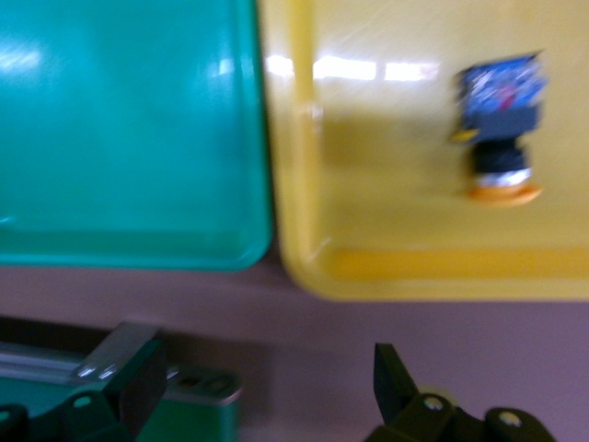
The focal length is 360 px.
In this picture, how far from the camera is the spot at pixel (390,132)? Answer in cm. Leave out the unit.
22.5

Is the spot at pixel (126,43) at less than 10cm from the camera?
nope

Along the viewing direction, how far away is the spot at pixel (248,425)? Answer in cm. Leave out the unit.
31.9

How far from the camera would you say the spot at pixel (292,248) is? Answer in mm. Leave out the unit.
233

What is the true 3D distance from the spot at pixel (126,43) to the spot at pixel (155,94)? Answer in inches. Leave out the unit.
1.4

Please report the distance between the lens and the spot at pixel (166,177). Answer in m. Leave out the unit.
0.254

